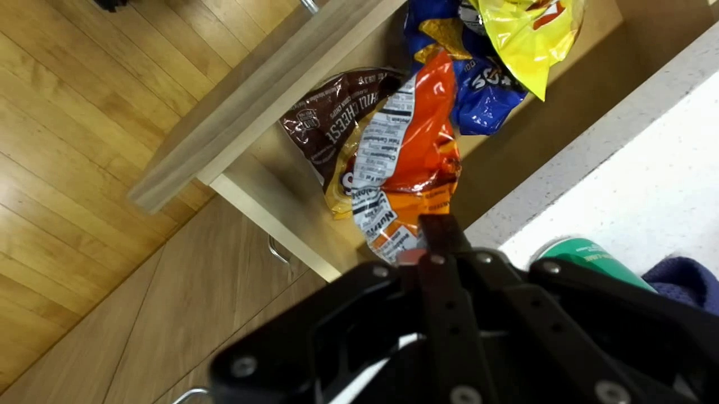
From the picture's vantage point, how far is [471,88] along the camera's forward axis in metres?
0.330

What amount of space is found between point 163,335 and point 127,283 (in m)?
0.455

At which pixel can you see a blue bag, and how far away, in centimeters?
(487,99), 33.1 centimeters

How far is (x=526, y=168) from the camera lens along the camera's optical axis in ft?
1.368

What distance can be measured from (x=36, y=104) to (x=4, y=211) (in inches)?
11.66

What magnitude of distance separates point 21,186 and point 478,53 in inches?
44.59

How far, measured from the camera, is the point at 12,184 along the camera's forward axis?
98.2 cm

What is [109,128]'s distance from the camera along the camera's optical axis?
3.157 feet

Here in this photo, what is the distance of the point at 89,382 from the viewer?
0.700 meters

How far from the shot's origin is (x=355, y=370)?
4.47 inches

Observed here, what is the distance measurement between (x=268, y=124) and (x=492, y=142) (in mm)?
231

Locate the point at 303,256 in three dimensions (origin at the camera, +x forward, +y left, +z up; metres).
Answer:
(0.317, 0.046, -0.042)

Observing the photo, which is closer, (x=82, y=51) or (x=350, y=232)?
(x=350, y=232)

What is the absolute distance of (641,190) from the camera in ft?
0.920

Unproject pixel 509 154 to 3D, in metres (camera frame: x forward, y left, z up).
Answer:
(0.409, -0.146, 0.048)

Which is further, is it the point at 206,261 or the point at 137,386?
the point at 206,261

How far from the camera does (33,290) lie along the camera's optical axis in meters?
1.099

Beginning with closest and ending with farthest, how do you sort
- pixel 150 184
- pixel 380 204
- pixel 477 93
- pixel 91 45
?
pixel 380 204, pixel 150 184, pixel 477 93, pixel 91 45
